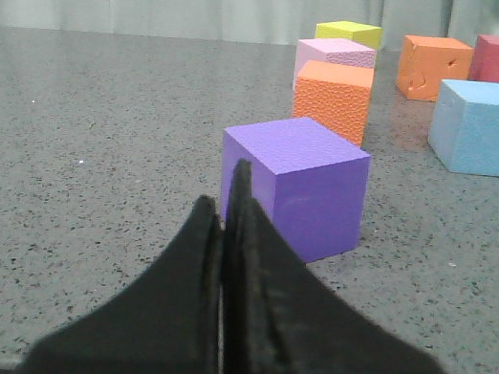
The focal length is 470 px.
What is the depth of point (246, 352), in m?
0.074
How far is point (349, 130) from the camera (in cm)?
38.0
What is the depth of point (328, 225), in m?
0.251
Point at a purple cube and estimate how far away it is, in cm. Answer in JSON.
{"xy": [300, 184], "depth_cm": 23.2}
